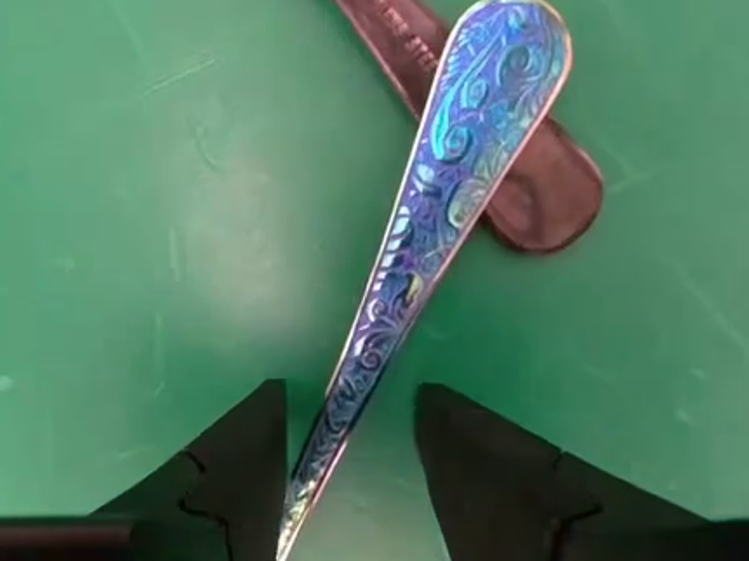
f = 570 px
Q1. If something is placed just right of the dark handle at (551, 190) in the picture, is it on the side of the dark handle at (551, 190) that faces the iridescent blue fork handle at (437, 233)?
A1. No

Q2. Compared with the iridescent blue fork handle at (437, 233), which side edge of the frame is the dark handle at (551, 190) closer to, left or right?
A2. Right

